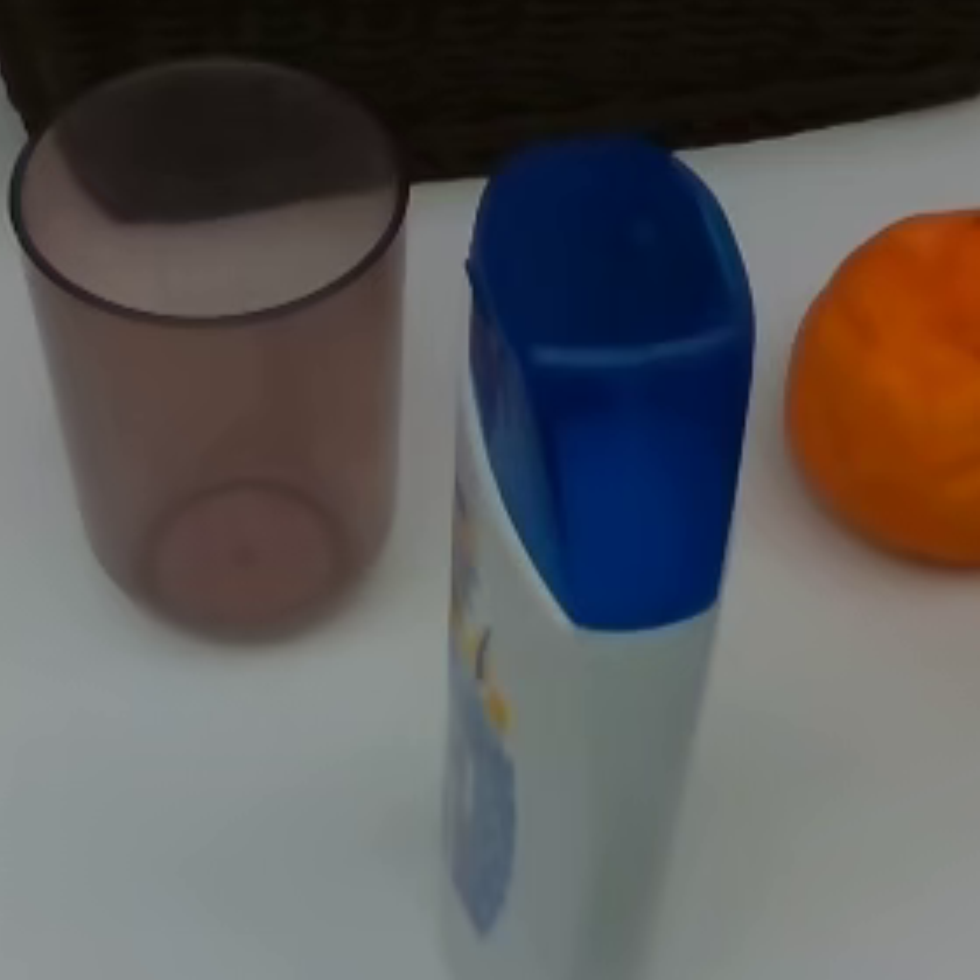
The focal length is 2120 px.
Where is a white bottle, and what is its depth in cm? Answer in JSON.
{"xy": [610, 365], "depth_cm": 25.2}
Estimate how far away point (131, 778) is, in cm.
41.8
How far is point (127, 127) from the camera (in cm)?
38.8
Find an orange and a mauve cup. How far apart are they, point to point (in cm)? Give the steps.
Orange: pixel (974, 390), depth ≈ 40.9 cm
Mauve cup: pixel (211, 204), depth ≈ 40.7 cm
Offset in the image plane ≈ 15.0 cm
Depth offset = 40.9 - 40.7 = 0.2 cm
Straight-line distance = √(offset in the image plane² + depth offset²) = √(15.0² + 0.2²) = 15.0 cm
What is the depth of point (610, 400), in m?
0.254
